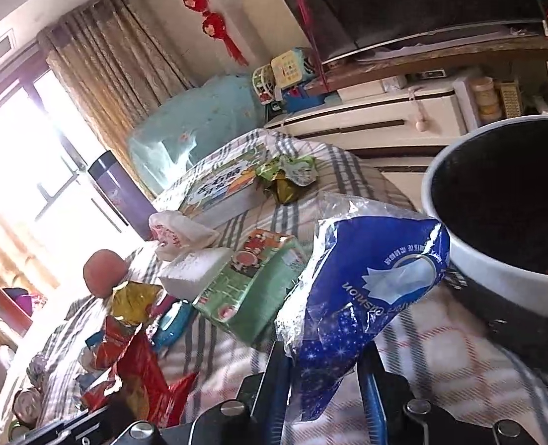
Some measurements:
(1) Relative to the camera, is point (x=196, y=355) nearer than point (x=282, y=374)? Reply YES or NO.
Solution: NO
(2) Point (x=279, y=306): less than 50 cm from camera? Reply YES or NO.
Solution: YES
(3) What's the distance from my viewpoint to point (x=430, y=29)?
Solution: ~94.7 cm
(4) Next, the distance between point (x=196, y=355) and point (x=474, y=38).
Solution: ~123.6 cm
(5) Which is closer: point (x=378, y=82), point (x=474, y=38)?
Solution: Point (x=474, y=38)
